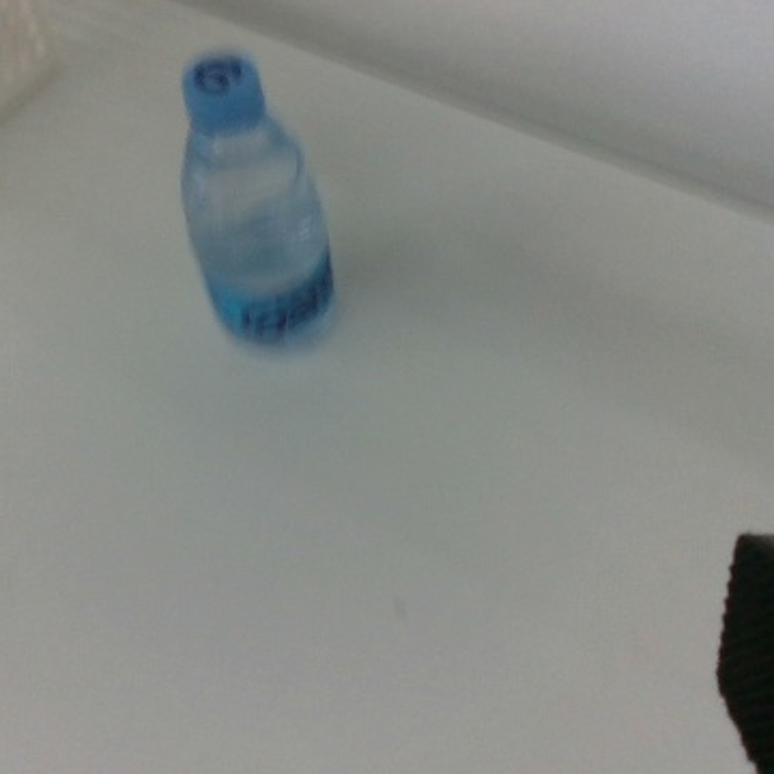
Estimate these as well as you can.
Would a 1.5 cm slot accommodate the blue cap widthwise? (Y/N)
N

What's the actual width across the bottle, in cm?
5.8 cm

